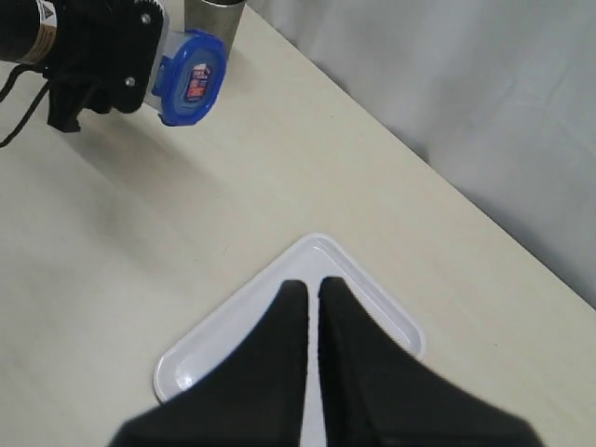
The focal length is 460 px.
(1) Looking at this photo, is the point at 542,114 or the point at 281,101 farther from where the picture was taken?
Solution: the point at 281,101
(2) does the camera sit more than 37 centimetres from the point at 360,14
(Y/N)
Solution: Y
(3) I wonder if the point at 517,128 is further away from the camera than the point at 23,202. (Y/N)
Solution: Y
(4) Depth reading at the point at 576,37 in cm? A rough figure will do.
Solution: 49 centimetres
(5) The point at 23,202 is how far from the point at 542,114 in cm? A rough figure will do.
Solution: 62 centimetres
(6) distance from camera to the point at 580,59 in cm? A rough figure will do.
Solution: 50 centimetres
